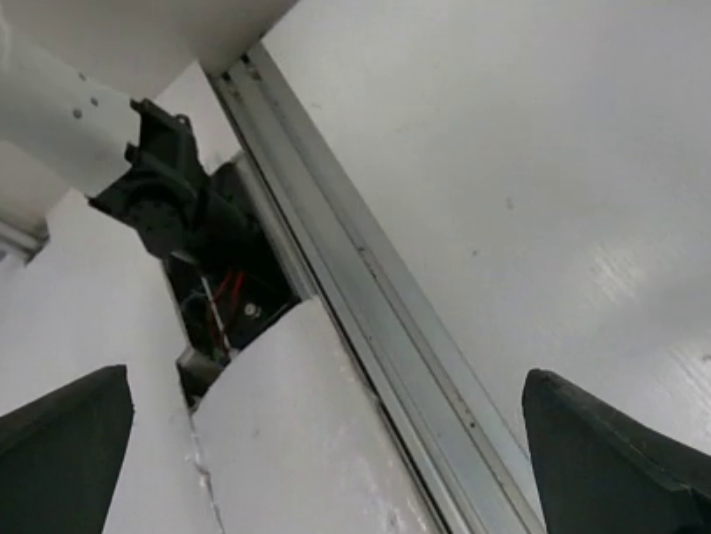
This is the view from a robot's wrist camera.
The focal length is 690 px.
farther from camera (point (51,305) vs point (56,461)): Point (51,305).
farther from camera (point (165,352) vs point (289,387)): Point (165,352).
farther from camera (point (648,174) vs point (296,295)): Point (296,295).
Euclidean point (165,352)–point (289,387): 163 mm.
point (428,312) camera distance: 467 mm.
